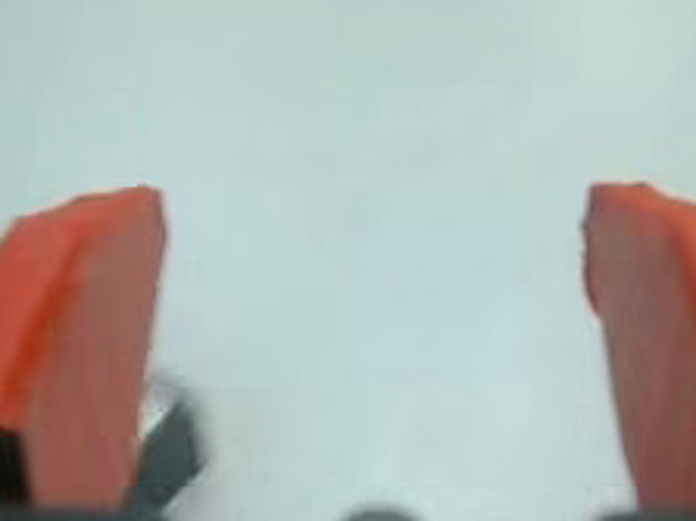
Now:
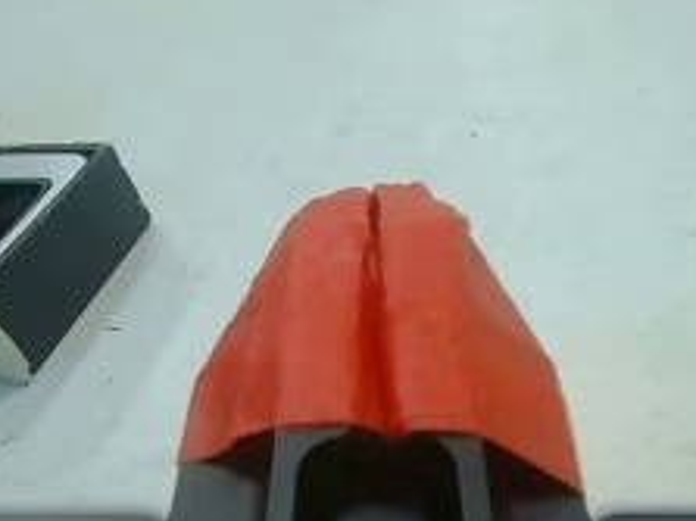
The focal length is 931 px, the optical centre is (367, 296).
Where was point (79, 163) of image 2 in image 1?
[151, 400]
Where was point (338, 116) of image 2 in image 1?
[411, 408]
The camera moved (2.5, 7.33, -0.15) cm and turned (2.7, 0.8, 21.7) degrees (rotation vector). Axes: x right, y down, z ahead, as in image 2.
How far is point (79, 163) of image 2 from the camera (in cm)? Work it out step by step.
Match in image 1: (151, 400)
Lens distortion: small
Without the rotation = (151, 400) rotated by (-2.7, -0.8, -21.7) degrees = (198, 520)
Parallax in y = 520 − 163 = 357 px
Pixels from centre = 520 − 296 = 224 px
Depth = (focal length × move down − pixels from centre × move ahead) ÷ parallax = (931 × 7.33 − 224 × (-0.15)) ÷ 357 = (6824.23 − (-33.6)) ÷ 357 = 6857.83 ÷ 357 = 19.2 cm
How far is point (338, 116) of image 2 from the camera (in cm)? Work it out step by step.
Match in image 1: (411, 408)
Lens distortion: small
Without the rotation = (411, 408) rotated by (-2.7, -0.8, -21.7) degrees = (445, 430)
Parallax in y = 430 − 116 = 314 px
Pixels from centre = 430 − 296 = 134 px
Depth = (focal length × move down − pixels from centre × move ahead) ÷ parallax = (931 × 7.33 − 134 × (-0.15)) ÷ 314 = (6824.23 − (-20.1)) ÷ 314 = 6844.33 ÷ 314 = 21.8 cm
